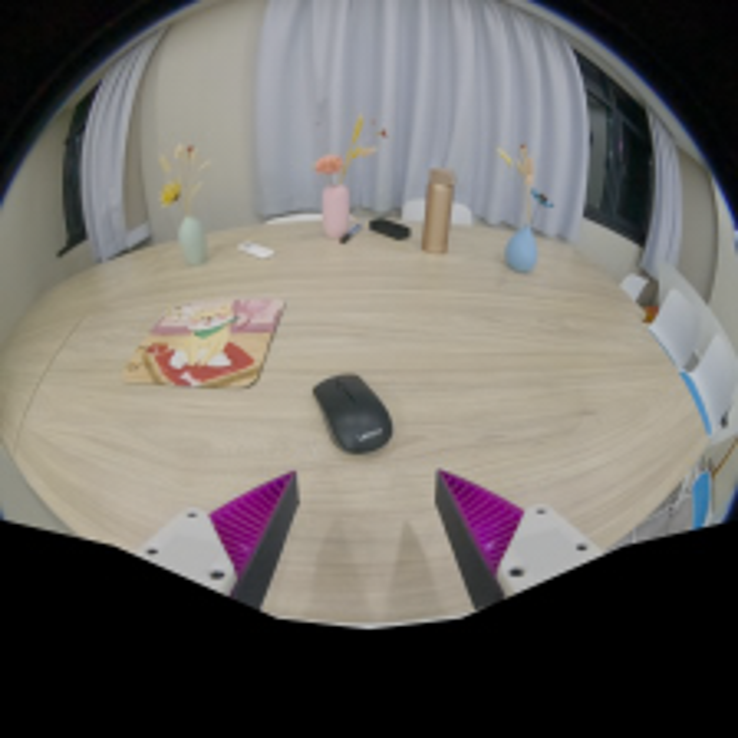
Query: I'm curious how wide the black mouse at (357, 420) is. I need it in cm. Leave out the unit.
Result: 5.2
